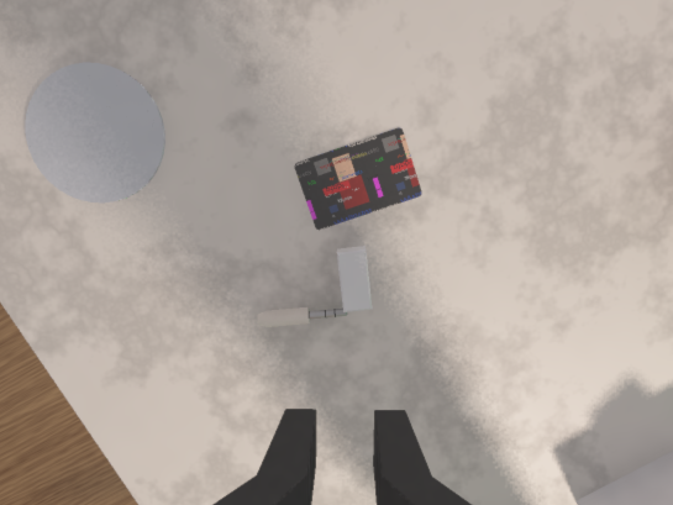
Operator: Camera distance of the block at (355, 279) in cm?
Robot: 35.9cm
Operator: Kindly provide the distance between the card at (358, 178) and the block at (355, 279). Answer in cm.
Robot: 7.7cm
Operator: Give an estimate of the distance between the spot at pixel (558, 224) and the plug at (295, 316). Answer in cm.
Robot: 21.6cm
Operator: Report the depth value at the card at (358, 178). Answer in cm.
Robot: 36.7cm
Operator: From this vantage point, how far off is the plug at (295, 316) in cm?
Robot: 37.4cm
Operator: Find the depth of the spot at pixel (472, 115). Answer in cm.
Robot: 35.8cm
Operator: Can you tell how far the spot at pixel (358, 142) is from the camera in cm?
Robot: 36.3cm
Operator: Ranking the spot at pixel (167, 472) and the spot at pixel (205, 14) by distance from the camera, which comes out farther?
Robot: the spot at pixel (167, 472)
